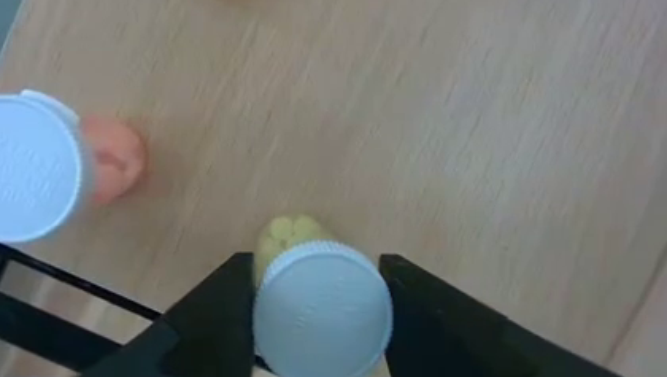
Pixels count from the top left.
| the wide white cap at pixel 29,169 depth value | 81 millimeters |
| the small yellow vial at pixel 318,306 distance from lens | 94 millimeters |
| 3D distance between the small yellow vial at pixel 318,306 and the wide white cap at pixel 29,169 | 56 millimeters |
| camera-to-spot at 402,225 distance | 158 millimeters |
